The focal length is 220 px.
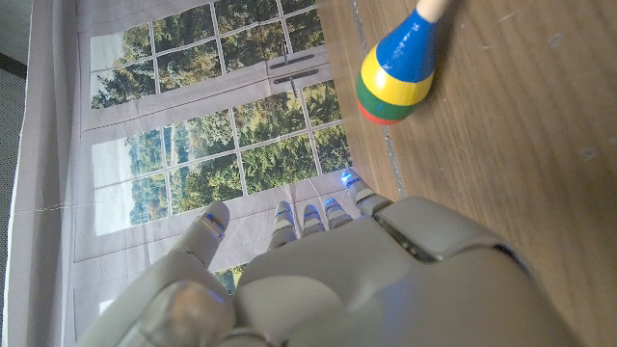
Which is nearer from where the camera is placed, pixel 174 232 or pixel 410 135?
pixel 410 135

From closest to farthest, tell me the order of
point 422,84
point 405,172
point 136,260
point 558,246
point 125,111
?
point 558,246 → point 422,84 → point 405,172 → point 136,260 → point 125,111

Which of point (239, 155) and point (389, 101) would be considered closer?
point (389, 101)

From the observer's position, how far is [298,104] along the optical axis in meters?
0.566

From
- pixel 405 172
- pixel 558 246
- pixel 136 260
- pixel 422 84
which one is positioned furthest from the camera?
pixel 136 260

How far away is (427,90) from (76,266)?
2.547 ft

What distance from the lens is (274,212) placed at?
0.522 meters

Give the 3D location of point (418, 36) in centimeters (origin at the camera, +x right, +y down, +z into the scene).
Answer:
(7.1, -8.1, 13.3)

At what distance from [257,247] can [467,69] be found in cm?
48.0

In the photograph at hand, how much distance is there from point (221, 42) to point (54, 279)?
68.5 cm

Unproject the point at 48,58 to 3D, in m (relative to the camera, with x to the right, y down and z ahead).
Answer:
(-0.722, -0.313, 0.613)

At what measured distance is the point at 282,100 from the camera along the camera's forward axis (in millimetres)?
570

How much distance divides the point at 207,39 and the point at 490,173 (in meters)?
0.723

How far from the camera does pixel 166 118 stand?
1.915 feet

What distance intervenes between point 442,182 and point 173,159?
59.5cm

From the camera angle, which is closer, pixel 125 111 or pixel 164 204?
pixel 164 204

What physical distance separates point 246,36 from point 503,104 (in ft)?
2.148

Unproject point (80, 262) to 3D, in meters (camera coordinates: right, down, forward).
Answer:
(-0.539, 0.186, 0.521)

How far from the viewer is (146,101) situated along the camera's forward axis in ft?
1.961

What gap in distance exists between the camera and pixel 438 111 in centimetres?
17.0

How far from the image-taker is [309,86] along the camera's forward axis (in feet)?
1.876

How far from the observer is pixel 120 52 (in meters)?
0.634

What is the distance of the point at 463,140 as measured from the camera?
0.490 ft
